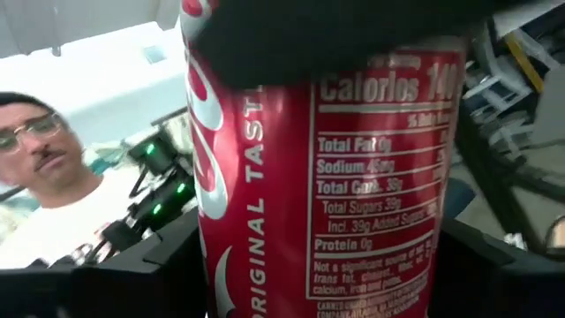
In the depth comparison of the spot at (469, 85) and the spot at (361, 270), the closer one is the spot at (361, 270).
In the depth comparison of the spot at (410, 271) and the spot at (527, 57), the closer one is the spot at (410, 271).
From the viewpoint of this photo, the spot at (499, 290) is 5.9 centimetres away.
